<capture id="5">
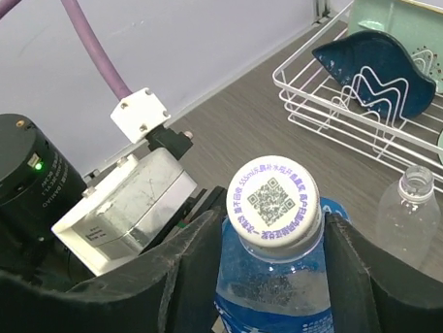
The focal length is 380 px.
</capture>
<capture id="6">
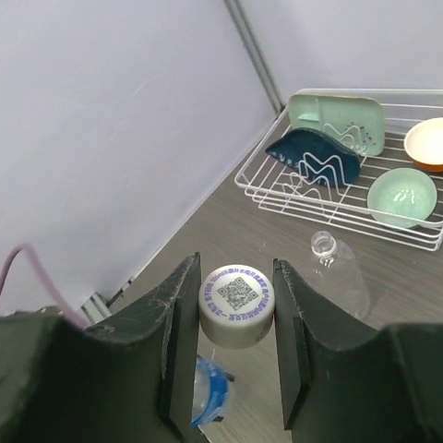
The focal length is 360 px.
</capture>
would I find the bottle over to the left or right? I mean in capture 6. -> right
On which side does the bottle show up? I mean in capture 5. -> right
